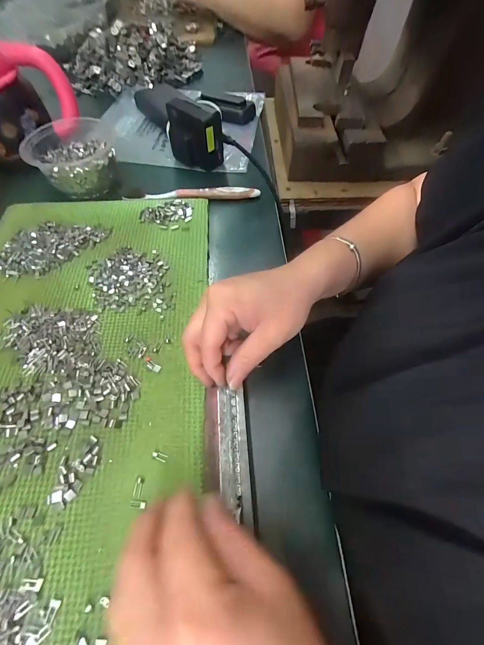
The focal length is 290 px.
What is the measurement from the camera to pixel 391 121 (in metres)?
0.420

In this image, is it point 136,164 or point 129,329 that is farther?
point 136,164

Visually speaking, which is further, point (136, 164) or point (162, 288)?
point (136, 164)

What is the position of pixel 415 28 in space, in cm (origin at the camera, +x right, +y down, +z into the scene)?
(23.4, -39.6, 38.9)

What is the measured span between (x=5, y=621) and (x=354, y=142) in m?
0.567

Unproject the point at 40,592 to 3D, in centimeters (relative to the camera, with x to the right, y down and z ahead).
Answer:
(-12.8, 17.1, 18.3)

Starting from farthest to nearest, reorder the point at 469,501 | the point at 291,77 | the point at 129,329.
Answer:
1. the point at 291,77
2. the point at 129,329
3. the point at 469,501

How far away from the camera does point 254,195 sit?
399 millimetres

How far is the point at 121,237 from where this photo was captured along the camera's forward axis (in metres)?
0.349

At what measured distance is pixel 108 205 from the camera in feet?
1.252

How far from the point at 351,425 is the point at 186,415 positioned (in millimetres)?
134

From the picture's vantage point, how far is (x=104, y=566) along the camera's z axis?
192 millimetres

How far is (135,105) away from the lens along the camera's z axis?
1.792 ft

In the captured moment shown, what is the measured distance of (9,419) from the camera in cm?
23.7

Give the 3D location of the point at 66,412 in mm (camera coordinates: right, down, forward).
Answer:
(-147, 75, 241)

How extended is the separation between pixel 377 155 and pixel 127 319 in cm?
40.0

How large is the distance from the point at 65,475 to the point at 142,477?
0.057 metres

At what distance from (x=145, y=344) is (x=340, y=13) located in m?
0.465

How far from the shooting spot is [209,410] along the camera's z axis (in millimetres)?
246

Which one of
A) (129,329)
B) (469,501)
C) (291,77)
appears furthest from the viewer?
(291,77)

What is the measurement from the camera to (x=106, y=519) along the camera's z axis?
8.05 inches

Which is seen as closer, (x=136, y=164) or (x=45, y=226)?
(x=45, y=226)

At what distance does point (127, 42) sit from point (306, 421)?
769 millimetres
